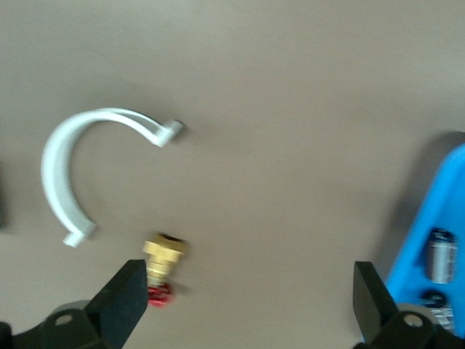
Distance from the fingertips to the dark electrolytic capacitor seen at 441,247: 24.5 centimeters.
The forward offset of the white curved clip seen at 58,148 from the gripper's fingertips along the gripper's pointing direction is 22.2 centimeters.
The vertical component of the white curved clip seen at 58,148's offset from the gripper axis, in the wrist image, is 4.2 centimeters up.
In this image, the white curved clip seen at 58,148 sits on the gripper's left.
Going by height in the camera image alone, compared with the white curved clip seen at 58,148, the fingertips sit lower.
